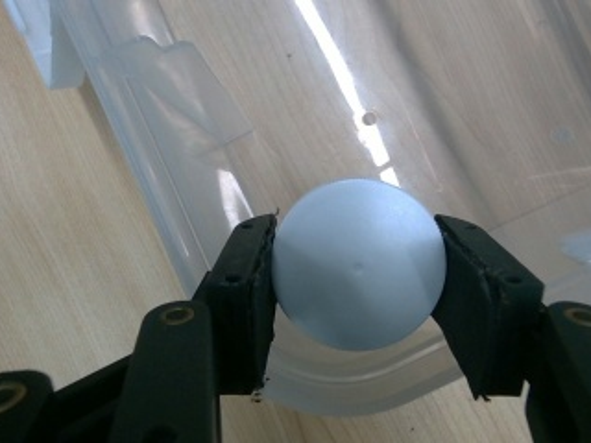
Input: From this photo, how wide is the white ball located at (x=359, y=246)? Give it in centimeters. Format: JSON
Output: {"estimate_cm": 3.8}
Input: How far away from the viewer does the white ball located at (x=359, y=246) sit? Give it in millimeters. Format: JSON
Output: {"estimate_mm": 86}
